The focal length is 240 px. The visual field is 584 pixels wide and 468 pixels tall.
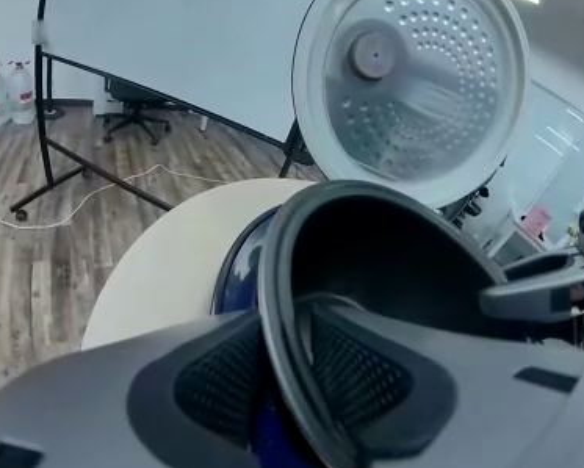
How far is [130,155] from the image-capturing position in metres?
1.550

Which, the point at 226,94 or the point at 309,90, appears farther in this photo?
the point at 226,94

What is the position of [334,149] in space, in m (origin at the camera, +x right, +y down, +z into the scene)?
(0.042, -0.081, 0.215)

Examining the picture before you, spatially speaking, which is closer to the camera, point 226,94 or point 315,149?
point 315,149

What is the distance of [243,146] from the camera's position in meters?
2.313

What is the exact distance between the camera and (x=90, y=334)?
9.08 inches

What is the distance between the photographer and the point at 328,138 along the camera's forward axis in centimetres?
20.8

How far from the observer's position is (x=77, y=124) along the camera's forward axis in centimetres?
151.3

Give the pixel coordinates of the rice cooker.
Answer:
[235, 259]

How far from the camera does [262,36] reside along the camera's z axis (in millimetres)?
447

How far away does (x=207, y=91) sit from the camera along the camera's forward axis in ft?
1.816

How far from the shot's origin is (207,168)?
5.996 feet

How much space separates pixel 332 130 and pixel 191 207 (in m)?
0.350

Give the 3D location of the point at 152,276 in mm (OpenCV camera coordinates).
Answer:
(-203, 68, 319)

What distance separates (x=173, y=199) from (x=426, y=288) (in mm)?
1588

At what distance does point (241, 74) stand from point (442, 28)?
513mm

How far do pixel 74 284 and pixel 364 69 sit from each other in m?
1.334

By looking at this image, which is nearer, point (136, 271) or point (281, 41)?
point (136, 271)
